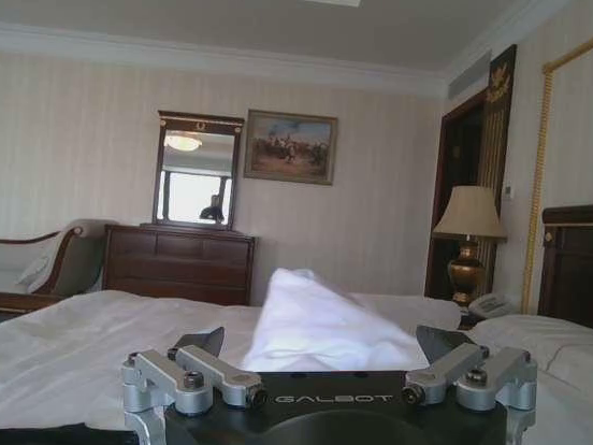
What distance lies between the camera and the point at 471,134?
11.272ft

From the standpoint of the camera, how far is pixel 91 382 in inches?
33.41

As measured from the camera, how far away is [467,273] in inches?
96.87

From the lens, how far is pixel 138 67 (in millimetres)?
3699

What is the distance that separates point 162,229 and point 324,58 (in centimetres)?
200.4

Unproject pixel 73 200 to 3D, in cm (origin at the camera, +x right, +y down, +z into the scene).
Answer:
(-192.1, -18.9, 365.4)

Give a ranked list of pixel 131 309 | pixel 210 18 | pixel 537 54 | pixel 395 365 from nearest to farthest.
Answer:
pixel 395 365, pixel 131 309, pixel 537 54, pixel 210 18

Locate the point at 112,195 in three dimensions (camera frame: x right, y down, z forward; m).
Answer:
(-1.593, -0.235, 3.672)

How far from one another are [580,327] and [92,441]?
177.7 centimetres

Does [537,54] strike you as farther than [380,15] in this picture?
No

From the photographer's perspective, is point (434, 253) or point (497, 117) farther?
point (434, 253)

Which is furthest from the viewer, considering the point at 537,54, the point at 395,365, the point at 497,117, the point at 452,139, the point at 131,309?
the point at 452,139

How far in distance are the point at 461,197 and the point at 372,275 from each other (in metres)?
1.45

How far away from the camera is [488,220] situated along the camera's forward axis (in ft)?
7.96

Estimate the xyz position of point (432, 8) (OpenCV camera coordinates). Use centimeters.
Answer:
(87.9, -138.8, 278.1)

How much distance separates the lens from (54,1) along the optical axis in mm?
3136

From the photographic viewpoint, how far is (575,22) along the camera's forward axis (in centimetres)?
212.2

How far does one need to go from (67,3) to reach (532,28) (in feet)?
10.38

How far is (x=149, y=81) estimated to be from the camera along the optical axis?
145.80 inches

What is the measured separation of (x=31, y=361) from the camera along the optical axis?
3.069ft

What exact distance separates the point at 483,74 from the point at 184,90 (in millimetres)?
2412

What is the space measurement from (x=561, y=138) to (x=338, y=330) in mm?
2119
